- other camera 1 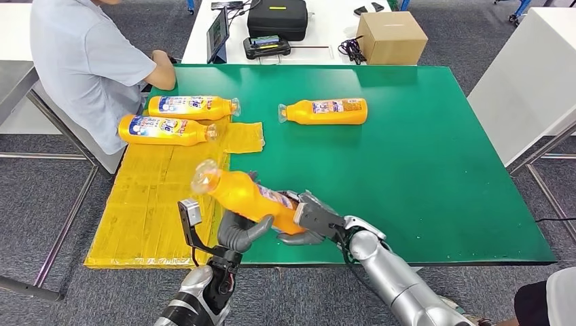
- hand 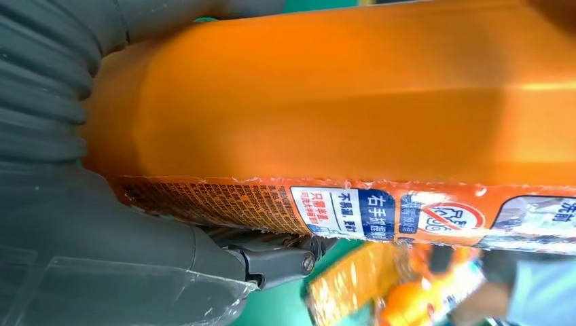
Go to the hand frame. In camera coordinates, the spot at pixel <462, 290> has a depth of 51 cm.
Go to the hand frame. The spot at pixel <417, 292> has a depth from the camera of 50 cm.
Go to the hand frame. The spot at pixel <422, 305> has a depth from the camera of 49 cm.
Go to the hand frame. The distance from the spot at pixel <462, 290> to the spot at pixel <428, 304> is 7 cm.
